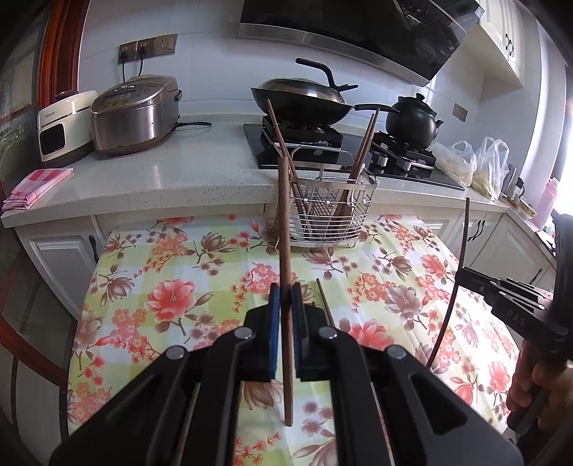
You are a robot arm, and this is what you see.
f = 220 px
how far away is pixel (153, 207) from the camera in this shot
Report lengths in inches. No need to be exact. Leave out the unit.
14
I'm trying to figure out if the brown chopstick @ (284, 229) or pixel (313, 243) is closer to the camera. Which?
brown chopstick @ (284, 229)
What's the difference between how far pixel (241, 188) is and how far pixel (135, 320) is from the camera? Report lengths in inches. No need to be exact. Leave out the unit.
5
I want to know how far the flowered desk @ (150, 272) is from the camera. Report lengths in inches. No need to be exact. Leave out the unit.
13
Distance from camera to pixel (309, 112) minus distance to pixel (394, 353): what is it? Report lengths in inches. No need to be exact. Leave out the unit.
17
How far is pixel (302, 231) from me, looking through this camera? Report lengths in inches. No need to be exact. Leave out the unit.
15
